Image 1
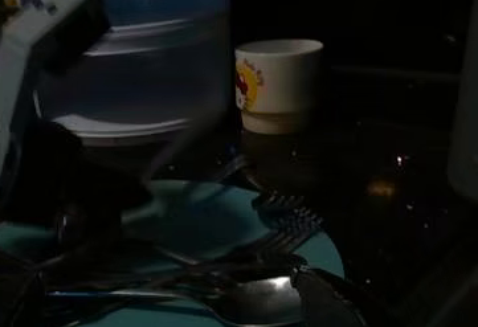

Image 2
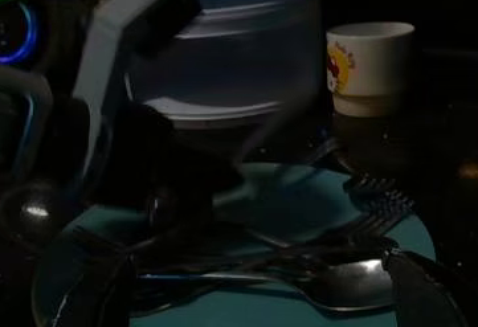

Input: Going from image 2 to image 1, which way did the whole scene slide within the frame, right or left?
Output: left
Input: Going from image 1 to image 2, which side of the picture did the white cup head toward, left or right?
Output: right
